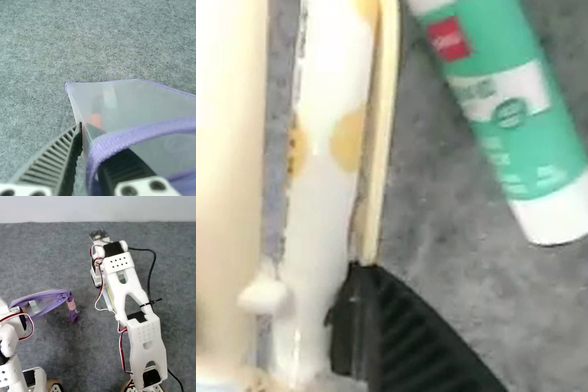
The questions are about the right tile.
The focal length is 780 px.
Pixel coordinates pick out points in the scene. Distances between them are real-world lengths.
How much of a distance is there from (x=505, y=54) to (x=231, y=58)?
7.3 centimetres

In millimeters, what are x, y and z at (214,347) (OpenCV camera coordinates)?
(-28, 24, 123)

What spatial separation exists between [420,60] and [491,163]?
3.0 centimetres

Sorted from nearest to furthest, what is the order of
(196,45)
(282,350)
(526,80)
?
(196,45), (282,350), (526,80)

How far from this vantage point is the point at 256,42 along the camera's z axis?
0.344 feet

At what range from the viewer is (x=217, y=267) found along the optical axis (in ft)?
0.383

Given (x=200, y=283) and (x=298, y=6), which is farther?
(x=298, y=6)

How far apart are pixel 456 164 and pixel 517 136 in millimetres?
21

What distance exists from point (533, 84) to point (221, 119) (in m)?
0.079

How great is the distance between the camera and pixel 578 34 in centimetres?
17.7

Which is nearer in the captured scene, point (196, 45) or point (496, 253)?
point (196, 45)

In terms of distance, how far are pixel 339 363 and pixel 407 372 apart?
1.8 centimetres

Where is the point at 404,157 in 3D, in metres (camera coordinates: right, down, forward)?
(0.003, -0.009, 0.184)

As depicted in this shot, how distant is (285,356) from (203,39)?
54 millimetres

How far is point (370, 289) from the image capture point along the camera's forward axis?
12.4cm

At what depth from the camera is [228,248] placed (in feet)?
0.379

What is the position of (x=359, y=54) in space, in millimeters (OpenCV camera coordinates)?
(-4, -19, 107)

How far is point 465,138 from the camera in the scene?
0.602 feet

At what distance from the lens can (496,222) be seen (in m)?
0.192

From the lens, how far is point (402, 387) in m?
0.104

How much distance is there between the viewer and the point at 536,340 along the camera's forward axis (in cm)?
20.5

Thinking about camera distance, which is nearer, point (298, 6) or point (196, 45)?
point (196, 45)

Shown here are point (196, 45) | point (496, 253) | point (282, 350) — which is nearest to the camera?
point (196, 45)
